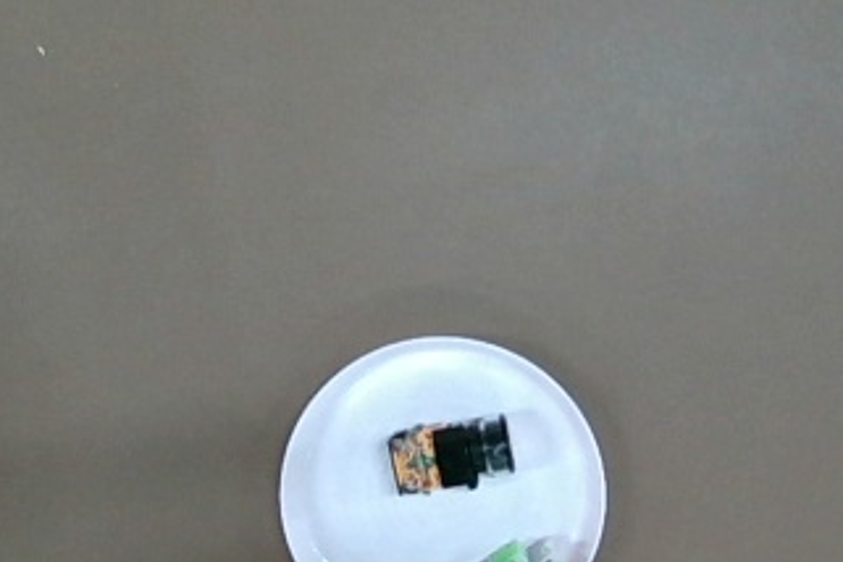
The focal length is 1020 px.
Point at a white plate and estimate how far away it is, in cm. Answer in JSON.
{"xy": [374, 547], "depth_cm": 59.5}
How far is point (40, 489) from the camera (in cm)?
59.5
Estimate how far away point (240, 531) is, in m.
0.60
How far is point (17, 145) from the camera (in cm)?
56.8
